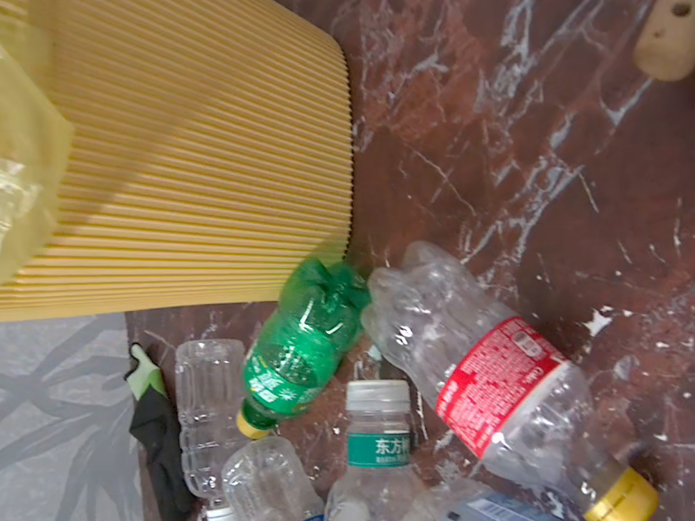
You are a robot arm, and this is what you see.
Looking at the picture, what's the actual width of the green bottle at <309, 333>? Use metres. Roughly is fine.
Roughly 0.06 metres.
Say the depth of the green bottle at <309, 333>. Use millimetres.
315 millimetres, roughly.
